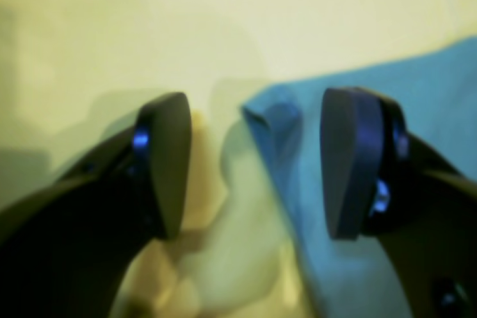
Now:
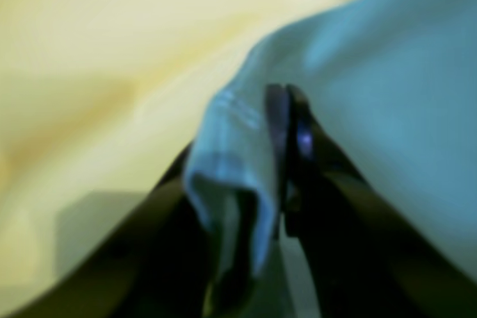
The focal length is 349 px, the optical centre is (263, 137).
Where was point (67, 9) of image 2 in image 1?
out of view
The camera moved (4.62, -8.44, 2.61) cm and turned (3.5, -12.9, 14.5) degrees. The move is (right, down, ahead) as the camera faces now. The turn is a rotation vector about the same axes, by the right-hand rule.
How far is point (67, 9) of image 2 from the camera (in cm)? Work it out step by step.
Match in image 1: out of view, so can't triangulate
Estimated depth ≈ 12.8 cm
